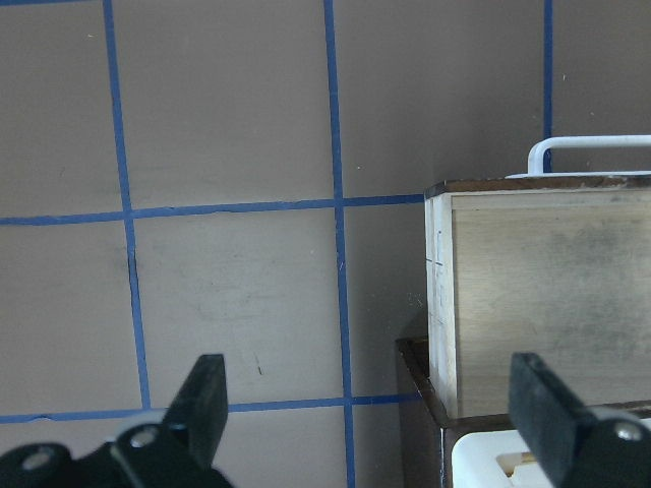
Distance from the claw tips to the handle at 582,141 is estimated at 32.3 centimetres.
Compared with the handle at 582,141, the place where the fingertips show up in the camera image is lower.
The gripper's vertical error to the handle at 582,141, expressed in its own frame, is 7.2 centimetres up.
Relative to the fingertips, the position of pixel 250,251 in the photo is higher.
